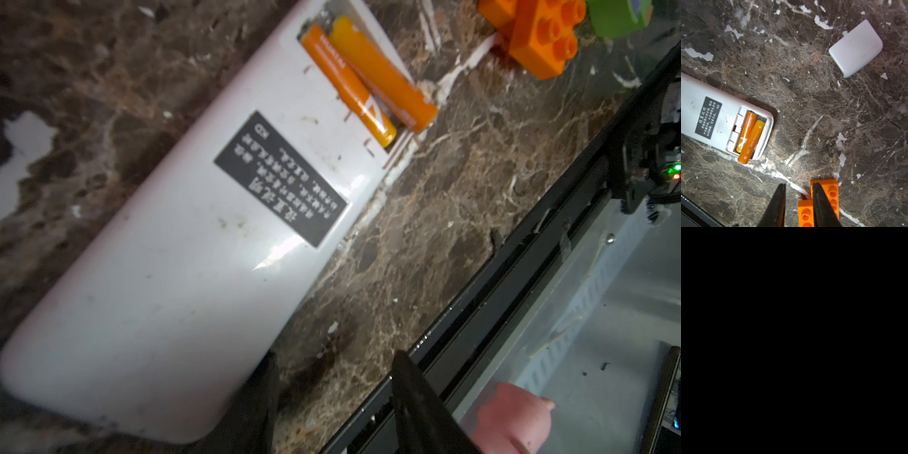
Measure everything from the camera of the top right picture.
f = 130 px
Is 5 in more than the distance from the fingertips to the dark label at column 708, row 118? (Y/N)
Y
